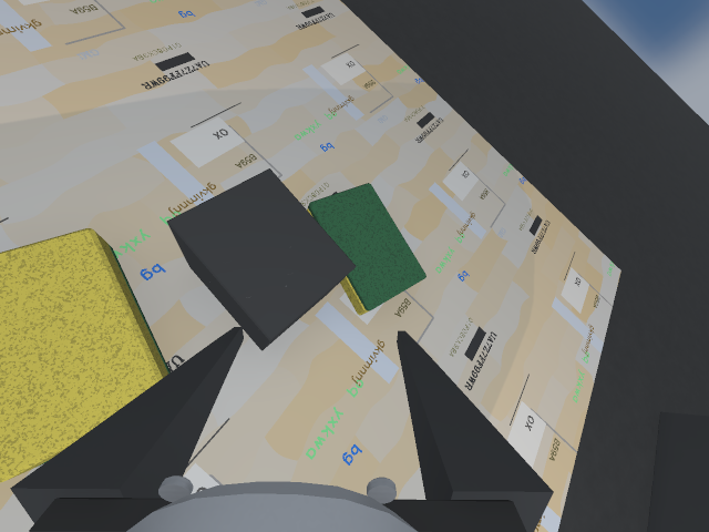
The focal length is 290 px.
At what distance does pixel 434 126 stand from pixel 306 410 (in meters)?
0.325

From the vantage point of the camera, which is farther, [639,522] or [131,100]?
[639,522]

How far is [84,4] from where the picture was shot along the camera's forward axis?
240 millimetres

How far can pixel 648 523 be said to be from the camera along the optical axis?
1109mm

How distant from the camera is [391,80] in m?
0.343

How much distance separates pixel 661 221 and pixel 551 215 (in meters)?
2.452

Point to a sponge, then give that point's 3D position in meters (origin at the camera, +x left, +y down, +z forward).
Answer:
(368, 246), at (-0.011, -0.015, 0.226)

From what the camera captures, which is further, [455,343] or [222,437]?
[455,343]

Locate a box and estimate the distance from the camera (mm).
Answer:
[260, 255], 149 mm

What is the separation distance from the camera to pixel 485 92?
68.90 inches

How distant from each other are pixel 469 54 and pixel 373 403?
2.279 metres

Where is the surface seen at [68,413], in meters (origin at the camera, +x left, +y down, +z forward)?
(0.133, 0.069, 0.135)

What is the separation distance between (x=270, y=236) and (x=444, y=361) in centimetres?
17.7

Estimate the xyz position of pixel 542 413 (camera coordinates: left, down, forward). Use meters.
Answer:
(-0.167, 0.132, 0.258)

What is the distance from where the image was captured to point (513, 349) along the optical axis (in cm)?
27.1

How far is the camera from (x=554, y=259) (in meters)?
0.335

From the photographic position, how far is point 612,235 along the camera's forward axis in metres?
1.697

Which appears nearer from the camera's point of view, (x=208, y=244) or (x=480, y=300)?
(x=208, y=244)

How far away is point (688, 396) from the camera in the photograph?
4.746 feet
